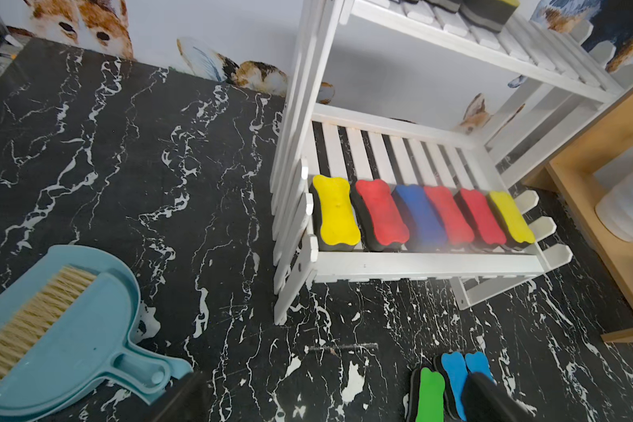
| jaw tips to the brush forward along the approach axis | 147 mm |
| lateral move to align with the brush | left 273 mm |
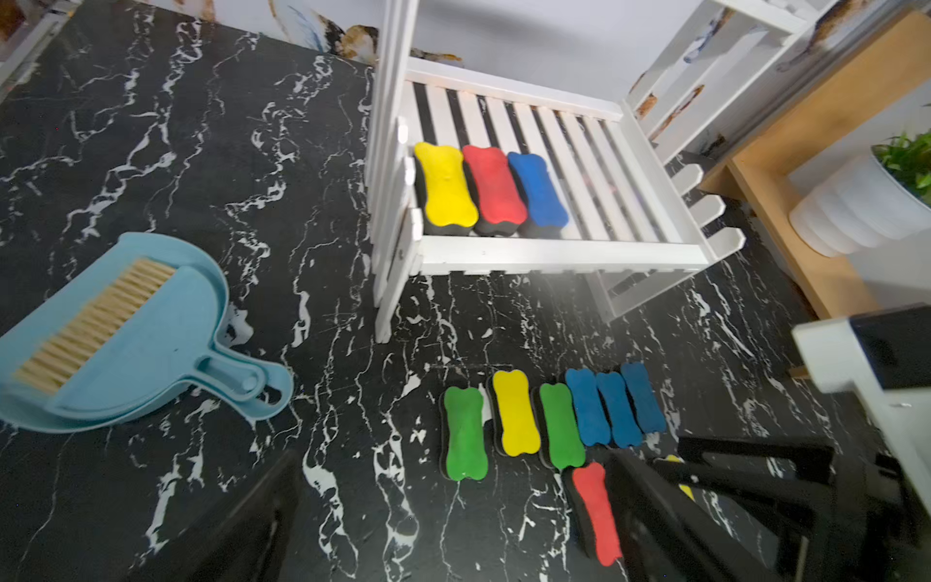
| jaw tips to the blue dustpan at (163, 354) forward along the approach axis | 132 mm |
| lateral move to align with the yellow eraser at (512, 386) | right 56 mm |
